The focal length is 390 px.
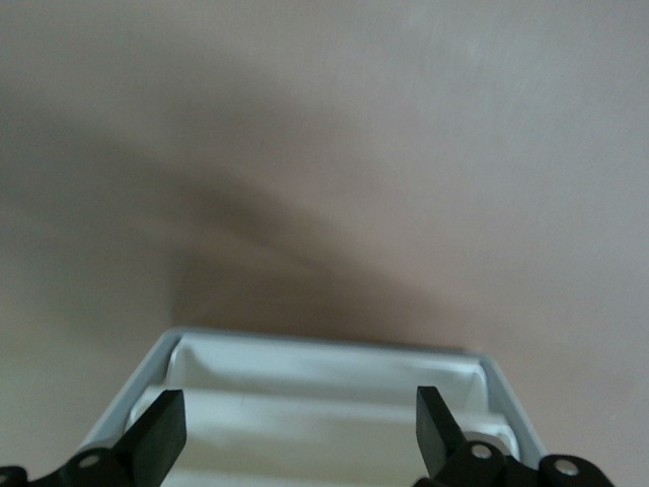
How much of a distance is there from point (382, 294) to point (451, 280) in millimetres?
56

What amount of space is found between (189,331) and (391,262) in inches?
7.18

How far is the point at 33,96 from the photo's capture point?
269mm

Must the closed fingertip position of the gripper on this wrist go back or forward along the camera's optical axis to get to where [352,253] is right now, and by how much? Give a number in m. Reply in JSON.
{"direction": "forward", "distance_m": 0.145}

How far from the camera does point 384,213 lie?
0.296 m

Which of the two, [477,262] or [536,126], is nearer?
[536,126]

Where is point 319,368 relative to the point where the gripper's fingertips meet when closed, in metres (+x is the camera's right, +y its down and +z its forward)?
(0.004, 0.037, 0.159)

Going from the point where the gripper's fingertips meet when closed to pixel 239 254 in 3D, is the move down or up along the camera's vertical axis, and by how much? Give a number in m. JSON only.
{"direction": "up", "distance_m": 0.057}

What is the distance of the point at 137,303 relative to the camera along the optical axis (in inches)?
13.11

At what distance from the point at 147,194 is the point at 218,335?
0.128 m

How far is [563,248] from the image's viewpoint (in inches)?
11.92

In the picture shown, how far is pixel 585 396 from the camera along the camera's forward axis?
0.359 metres

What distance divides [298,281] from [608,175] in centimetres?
24.4

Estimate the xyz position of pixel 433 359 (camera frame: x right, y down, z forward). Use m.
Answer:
(0.088, 0.092, 0.324)

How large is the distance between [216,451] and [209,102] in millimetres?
236

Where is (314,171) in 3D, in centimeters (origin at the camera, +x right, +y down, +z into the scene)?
(-0.9, -5.5, 28.6)

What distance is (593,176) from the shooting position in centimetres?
28.2

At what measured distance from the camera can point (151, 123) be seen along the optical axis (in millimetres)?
274

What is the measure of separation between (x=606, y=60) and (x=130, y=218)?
1.156ft

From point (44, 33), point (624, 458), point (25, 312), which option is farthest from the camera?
point (624, 458)

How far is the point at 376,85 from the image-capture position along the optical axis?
0.262 m

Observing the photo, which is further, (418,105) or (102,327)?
(102,327)

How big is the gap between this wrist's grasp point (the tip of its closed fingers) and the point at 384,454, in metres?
0.130

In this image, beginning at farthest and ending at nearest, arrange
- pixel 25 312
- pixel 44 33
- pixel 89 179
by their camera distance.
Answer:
pixel 25 312 > pixel 89 179 > pixel 44 33

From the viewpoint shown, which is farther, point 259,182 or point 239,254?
point 239,254

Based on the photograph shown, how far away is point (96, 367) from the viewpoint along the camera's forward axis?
0.361 meters

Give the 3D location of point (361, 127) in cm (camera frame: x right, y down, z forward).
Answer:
(2.4, -8.4, 27.3)
